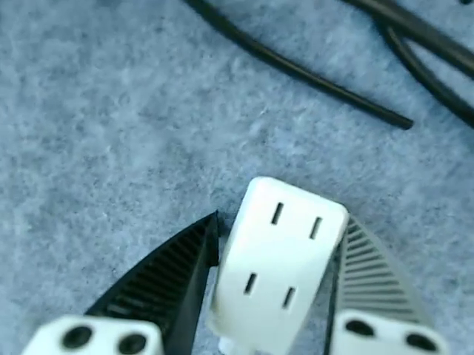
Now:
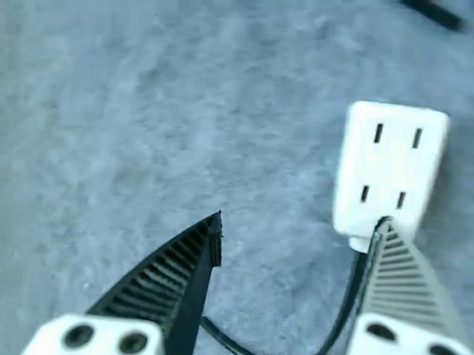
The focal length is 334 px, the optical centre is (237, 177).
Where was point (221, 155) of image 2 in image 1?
hidden
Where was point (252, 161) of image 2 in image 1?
hidden
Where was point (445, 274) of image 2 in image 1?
hidden
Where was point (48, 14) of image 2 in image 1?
out of view
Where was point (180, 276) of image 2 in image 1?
on the gripper
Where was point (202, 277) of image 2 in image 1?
on the gripper
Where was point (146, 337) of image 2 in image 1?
on the gripper
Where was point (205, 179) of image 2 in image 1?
hidden
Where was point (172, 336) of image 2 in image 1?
on the gripper
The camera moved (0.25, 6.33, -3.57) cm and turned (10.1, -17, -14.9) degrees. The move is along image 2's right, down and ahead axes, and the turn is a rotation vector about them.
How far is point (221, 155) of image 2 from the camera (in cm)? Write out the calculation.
Same point in image 1: hidden, so can't triangulate
Depth by eye ≈ 16.0 cm
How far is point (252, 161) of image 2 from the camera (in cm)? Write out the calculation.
Same point in image 1: hidden, so can't triangulate
Depth by eye ≈ 15.5 cm
